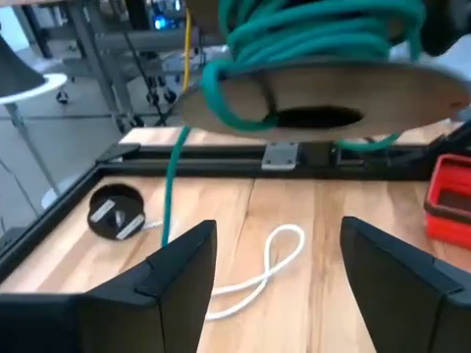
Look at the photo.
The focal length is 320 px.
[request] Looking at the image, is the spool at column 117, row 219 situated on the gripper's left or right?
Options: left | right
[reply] left
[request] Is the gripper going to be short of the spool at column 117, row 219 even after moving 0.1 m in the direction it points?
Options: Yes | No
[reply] Yes
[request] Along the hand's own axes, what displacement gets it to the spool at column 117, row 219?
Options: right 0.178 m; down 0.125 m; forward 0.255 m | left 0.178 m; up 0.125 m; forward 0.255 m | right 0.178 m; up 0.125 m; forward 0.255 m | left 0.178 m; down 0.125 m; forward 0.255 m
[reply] left 0.178 m; down 0.125 m; forward 0.255 m
